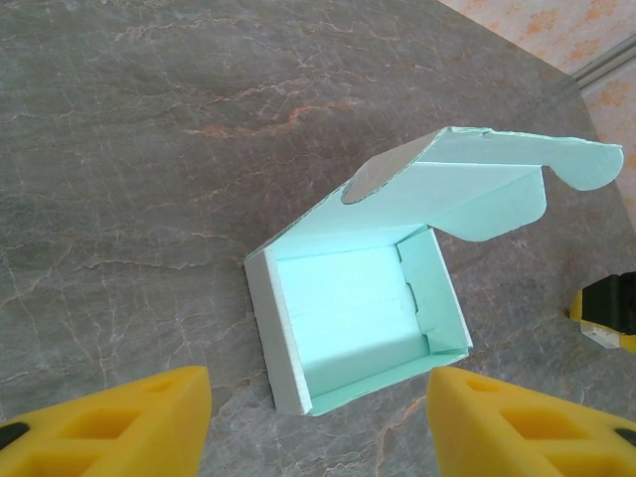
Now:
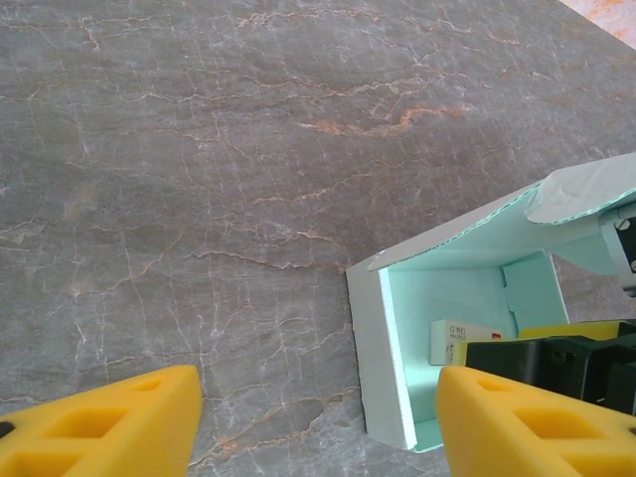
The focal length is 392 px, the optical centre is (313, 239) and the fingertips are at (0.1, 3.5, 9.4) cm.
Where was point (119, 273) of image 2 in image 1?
[4, 293]
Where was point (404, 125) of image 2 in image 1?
[293, 123]
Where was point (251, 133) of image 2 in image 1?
[137, 144]
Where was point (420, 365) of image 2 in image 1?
[323, 340]
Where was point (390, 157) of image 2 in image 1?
[280, 154]
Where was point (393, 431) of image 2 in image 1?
[292, 401]
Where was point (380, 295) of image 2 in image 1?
[268, 281]
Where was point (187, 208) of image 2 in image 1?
[73, 222]
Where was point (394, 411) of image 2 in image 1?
[290, 382]
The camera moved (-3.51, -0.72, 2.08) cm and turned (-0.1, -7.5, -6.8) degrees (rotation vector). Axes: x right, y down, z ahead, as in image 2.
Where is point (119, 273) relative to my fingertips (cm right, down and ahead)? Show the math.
In image 1: (4, 293)
Lens distortion: small
With the camera's turn undone = (4, 293) rotated by (0.1, 7.5, 6.8) degrees = (76, 257)
Disparity in x = 76 - 119 = -43 px
Pixels from centre = 76 - 313 = -237 px
Depth = (focal length × move right - pixels from centre × move ahead) / disparity = (392 × (-3.51) - (-237) × 2.08) / (-43) = (-1375.92 - (-492.96)) / (-43) = -882.96 / (-43) = 20.5 cm
Right of the camera = (x - centre x) × depth / focal length = (119 - 313) × 20.5 / 392 = -10.1 cm
Down from the camera = (y - centre y) × depth / focal length = (273 - 239) × 20.5 / 392 = 1.8 cm
From the fingertips = (right, down, depth) - fingertips = (-10.1, 1.8, 20.5) - (0.1, 3.5, 9.4) = (-10.2, -1.7, 11.1) cm
Between the fingers? no
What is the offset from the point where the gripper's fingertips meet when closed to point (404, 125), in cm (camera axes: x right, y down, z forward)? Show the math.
In image 1: (293, 123)
Lens distortion: small
With the camera's turn undone = (293, 123) rotated by (0.1, 7.5, 6.8) degrees = (358, 123)
Disparity in x = 358 - 404 = -46 px
Pixels from centre = 358 - 313 = 45 px
Depth = (focal length × move right - pixels from centre × move ahead) / disparity = (392 × (-3.51) - 45 × 2.08) / (-46) = (-1375.92 - 93.6) / (-46) = -1469.52 / (-46) = 31.9 cm
Right of the camera = (x - centre x) × depth / focal length = (404 - 313) × 31.9 / 392 = 7.4 cm
Down from the camera = (y - centre y) × depth / focal length = (125 - 239) × 31.9 / 392 = -9.3 cm
From the fingertips = (right, down, depth) - fingertips = (7.4, -9.3, 31.9) - (0.1, 3.5, 9.4) = (7.3, -12.8, 22.5) cm
Between the fingers? no
